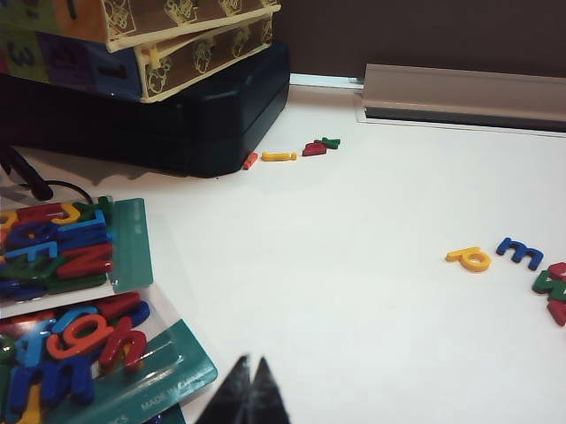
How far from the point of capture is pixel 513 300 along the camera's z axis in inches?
11.82

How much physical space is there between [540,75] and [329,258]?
55.5 centimetres

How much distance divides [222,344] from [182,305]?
0.04 m

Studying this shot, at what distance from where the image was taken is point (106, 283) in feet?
0.83

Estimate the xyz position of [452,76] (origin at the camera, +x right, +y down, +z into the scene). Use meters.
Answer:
(0.250, -0.212, 0.625)

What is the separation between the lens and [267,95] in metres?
0.48

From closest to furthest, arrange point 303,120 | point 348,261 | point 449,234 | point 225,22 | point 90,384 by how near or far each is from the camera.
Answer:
point 90,384 → point 348,261 → point 449,234 → point 225,22 → point 303,120

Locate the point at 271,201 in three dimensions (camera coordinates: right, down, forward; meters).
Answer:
(-0.018, -0.011, 0.394)

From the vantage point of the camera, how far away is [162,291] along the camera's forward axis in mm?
272

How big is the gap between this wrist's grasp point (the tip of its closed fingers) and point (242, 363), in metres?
0.16

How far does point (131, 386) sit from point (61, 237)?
0.412 feet

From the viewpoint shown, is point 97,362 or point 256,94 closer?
point 97,362

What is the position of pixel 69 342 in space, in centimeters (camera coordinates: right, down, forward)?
(-12.1, 7.1, 22.2)

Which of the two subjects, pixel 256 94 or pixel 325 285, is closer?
pixel 325 285

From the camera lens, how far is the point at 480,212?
1.300 ft

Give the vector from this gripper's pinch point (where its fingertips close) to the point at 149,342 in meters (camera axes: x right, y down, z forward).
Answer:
(-0.073, 0.038, 0.141)

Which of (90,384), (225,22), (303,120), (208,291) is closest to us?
(90,384)

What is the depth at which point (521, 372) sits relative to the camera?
9.86 inches

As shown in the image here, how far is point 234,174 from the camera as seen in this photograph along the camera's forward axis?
0.43 m

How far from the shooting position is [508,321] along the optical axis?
0.28 meters

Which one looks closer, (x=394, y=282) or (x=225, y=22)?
(x=394, y=282)

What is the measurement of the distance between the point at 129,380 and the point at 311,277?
0.474ft

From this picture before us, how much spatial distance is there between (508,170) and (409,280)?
0.818 ft

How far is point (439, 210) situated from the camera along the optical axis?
1.298 feet

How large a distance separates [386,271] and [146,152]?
0.27 meters

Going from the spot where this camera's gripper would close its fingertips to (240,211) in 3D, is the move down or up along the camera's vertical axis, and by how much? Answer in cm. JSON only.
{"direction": "up", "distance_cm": 3.9}

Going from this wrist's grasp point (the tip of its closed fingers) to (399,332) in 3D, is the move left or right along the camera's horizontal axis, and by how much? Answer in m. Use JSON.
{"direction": "right", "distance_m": 0.082}
